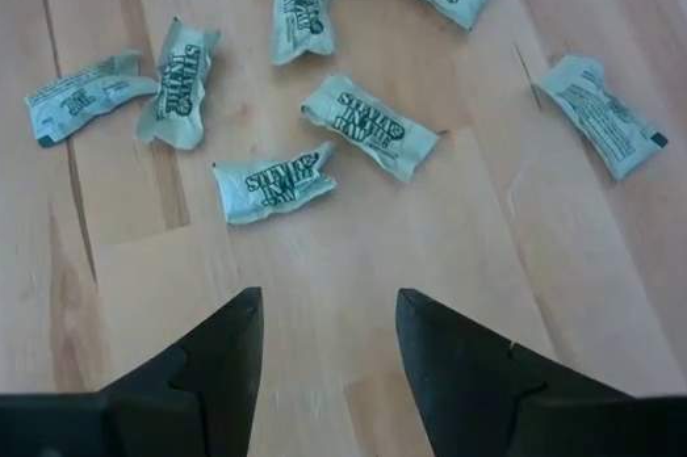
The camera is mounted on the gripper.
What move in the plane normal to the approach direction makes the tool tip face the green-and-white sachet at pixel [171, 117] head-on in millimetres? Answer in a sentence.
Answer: Move 63 millimeters left and 39 millimeters up to align with the green-and-white sachet at pixel [171, 117].
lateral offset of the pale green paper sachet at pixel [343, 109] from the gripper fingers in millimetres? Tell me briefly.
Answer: Best guess: 11 millimeters right.
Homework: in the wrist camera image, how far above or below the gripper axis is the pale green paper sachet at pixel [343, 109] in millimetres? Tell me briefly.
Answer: Should be 43 millimeters up.
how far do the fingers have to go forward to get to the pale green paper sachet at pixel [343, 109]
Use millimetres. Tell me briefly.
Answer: 91 millimeters along the approach axis.
